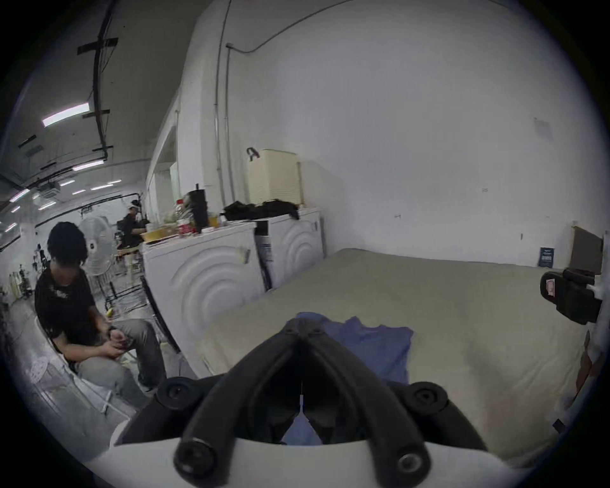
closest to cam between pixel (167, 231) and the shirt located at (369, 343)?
The shirt located at (369, 343).

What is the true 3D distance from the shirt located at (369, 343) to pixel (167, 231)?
1069 mm.

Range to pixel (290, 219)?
1116 mm.

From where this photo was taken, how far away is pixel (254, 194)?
1333 mm.

